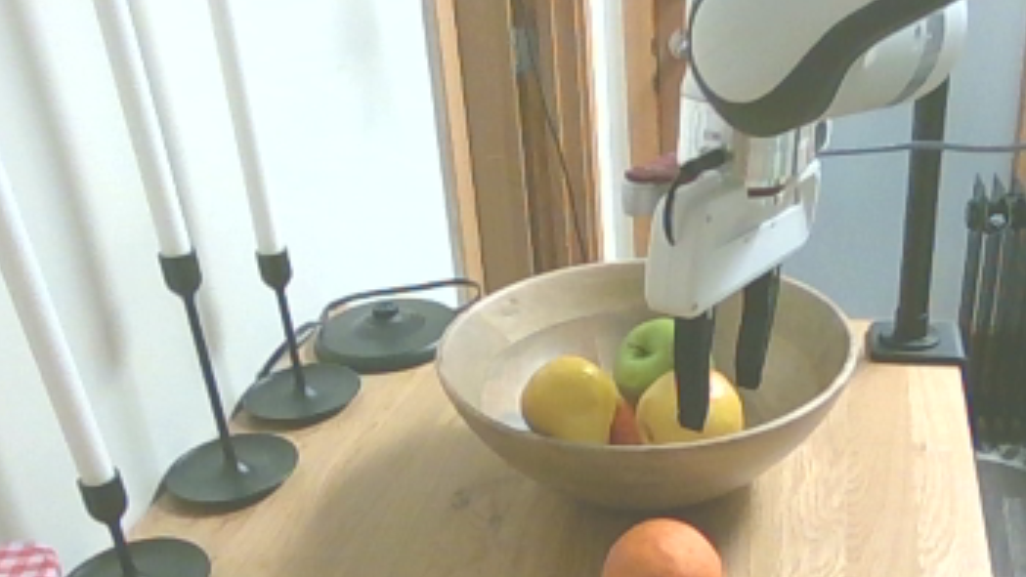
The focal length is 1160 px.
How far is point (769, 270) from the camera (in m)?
0.836
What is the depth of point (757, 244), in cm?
78.7
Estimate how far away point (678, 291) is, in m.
0.719
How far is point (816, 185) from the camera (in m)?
0.842
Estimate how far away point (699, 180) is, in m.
0.720
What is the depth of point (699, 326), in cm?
76.6
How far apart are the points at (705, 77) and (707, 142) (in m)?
0.121
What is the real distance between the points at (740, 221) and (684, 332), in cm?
8.1
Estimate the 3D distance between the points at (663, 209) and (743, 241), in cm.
8.6
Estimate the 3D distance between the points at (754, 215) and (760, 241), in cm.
2.1
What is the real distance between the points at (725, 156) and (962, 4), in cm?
16.1
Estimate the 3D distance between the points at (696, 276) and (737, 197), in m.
0.064
